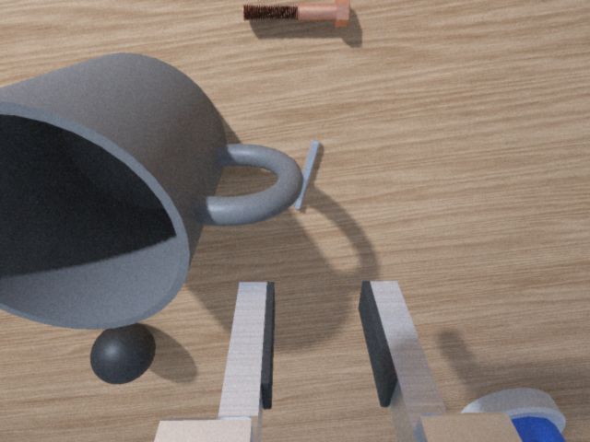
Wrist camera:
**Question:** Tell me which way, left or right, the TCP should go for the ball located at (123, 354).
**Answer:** Should be left.

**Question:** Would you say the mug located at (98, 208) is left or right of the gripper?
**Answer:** Hmm, left.

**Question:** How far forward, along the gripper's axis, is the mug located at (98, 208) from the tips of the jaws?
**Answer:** Approx. 0.067 m.

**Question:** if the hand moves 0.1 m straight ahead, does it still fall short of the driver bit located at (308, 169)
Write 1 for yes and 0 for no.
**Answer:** 0

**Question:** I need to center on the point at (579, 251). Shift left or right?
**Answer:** The point at (579, 251)? right.

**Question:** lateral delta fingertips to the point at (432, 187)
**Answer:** Looks like 0.072 m to the right.

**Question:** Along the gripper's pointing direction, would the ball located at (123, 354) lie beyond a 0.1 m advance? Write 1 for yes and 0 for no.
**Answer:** 0

